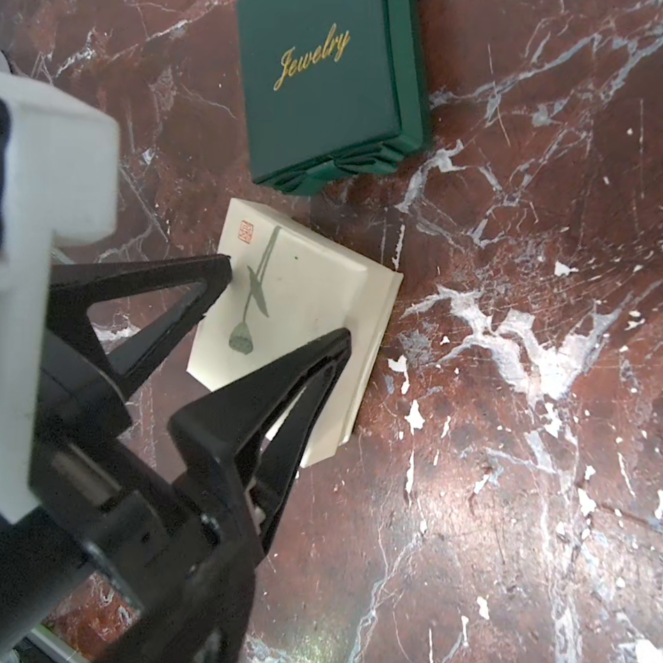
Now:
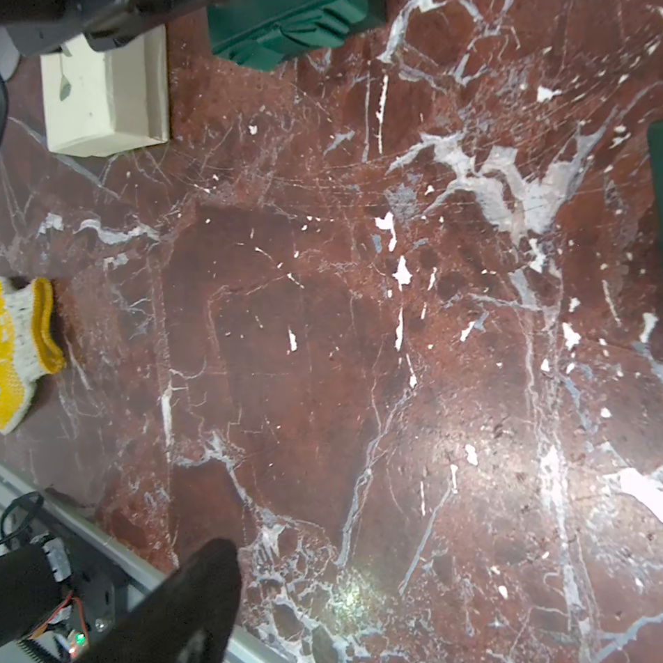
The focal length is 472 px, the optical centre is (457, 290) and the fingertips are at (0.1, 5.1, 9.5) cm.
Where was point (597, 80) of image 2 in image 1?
[612, 265]
